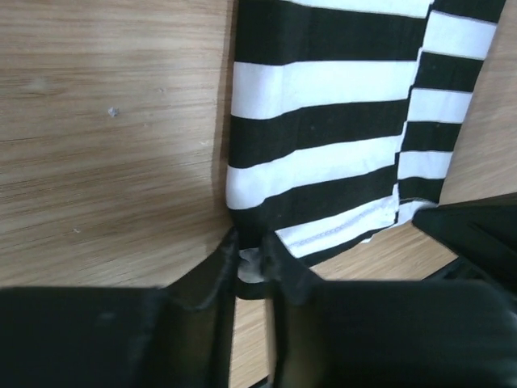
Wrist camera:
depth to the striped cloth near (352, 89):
14.7 cm
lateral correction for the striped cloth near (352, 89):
right
